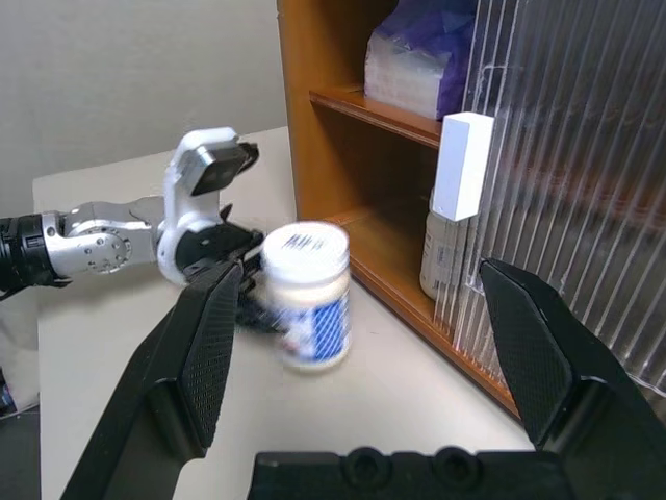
Along the viewing direction, how far away is the spot at pixel (373, 280)?

Seen from the camera, the spot at pixel (373, 280) lies at a depth of 33.6 cm.

Compare the depth of the spot at pixel (634, 243) and the spot at pixel (56, 314); which is closer to the camera?

Measured from the camera, the closer of the spot at pixel (634, 243) and the spot at pixel (56, 314) is the spot at pixel (634, 243).

closer one? the spot at pixel (227, 35) / the spot at pixel (159, 354)

Of the spot at pixel (227, 35) and the spot at pixel (159, 354), the one in front from the camera's view is the spot at pixel (159, 354).

